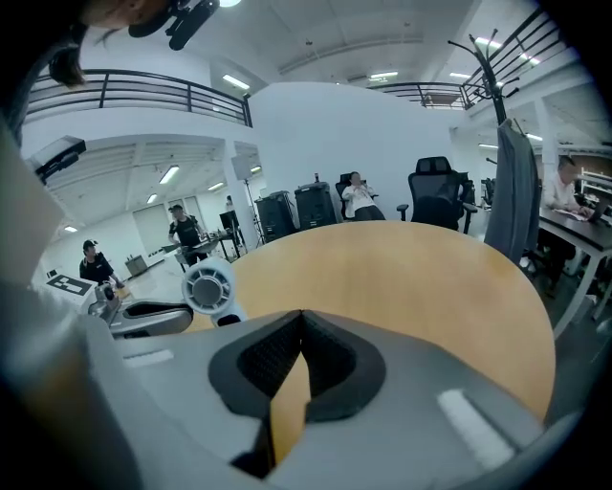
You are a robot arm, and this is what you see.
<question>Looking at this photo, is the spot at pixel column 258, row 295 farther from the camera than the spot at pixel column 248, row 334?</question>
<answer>Yes.</answer>
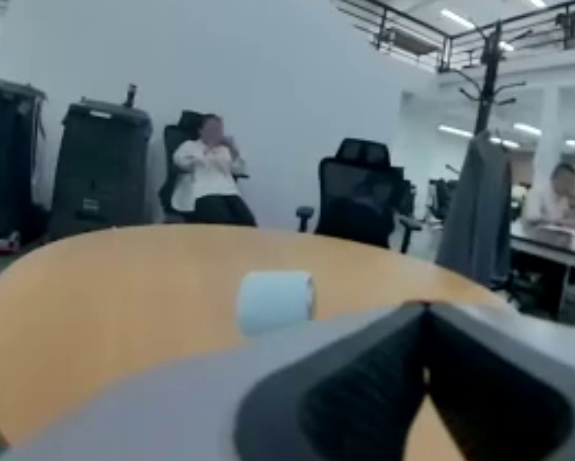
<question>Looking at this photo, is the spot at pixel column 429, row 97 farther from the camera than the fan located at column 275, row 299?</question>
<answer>Yes.</answer>
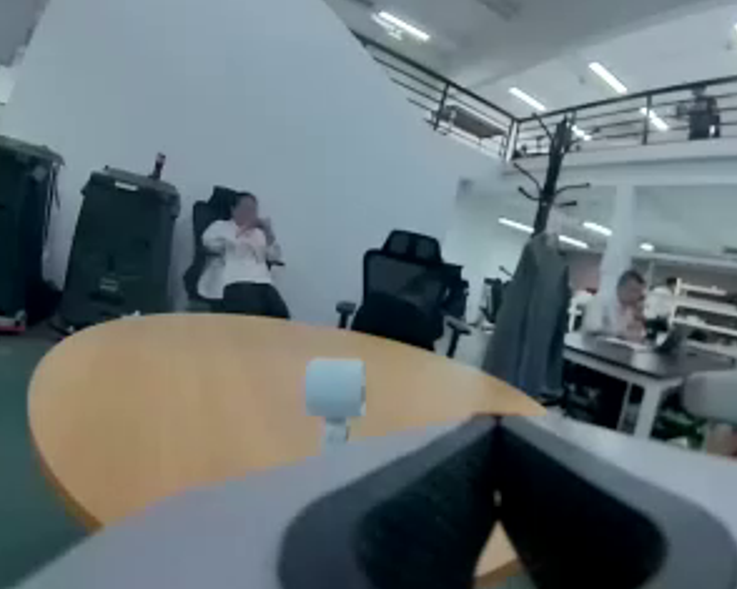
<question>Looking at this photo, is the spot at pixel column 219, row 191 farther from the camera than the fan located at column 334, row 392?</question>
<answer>Yes.</answer>
